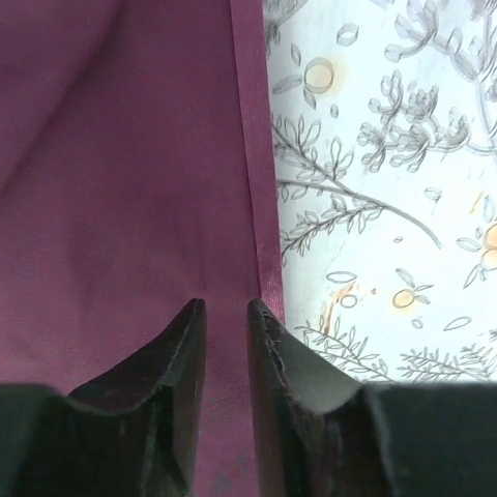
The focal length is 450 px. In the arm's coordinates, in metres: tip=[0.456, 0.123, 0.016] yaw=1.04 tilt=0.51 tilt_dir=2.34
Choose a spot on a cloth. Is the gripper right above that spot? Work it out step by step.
Cloth: pixel (21, 185)
Where the gripper would land: (222, 297)
Offset right in the image ~ -0.061 m
Offset up in the image ~ 0.042 m
Image right, in the arm's axes = (cos(yaw), sin(yaw)) = (cos(1.04), sin(1.04)) = (0.506, 0.862)
Image up, in the arm's axes = (-sin(yaw), cos(yaw)) = (-0.862, 0.506)
Move = offset right * image right + offset up * image up = -0.061 * (0.506, 0.862) + 0.042 * (-0.862, 0.506) = (-0.067, -0.031) m
Goal = tip + move = (0.456, 0.123) + (-0.067, -0.031) = (0.389, 0.092) m
Distance to move = sqrt((-0.067)**2 + (-0.031)**2) = 0.074 m
Lined up (within 0.02 m)? 0.074 >= 0.02, so no
